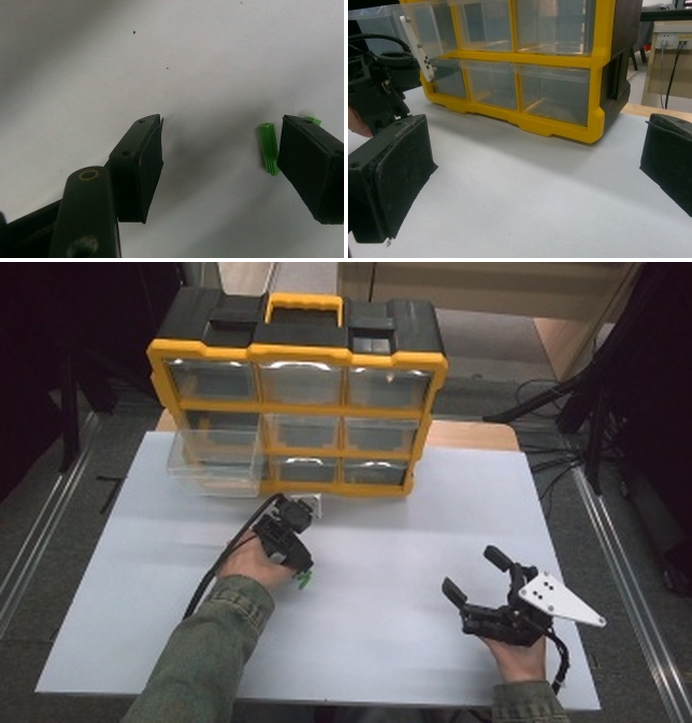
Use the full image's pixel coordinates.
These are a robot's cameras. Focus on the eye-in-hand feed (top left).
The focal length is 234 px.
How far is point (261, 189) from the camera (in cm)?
12.1
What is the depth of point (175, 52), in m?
0.111
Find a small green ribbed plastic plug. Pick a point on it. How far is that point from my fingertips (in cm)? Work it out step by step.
Where the fingertips would meet: pixel (218, 133), depth ≈ 11.2 cm
Small green ribbed plastic plug: pixel (268, 147), depth ≈ 11.5 cm
Ahead = object depth - fingertip depth = 11.5 - 11.2 = 0.3 cm
Right of the fingertips ≈ 2.5 cm
Down from the fingertips ≈ 0.7 cm
Straight-line distance = √(ahead² + right² + down²) = √(0.3² + 2.5² + 0.7²) = 2.6 cm
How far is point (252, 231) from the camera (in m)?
0.125
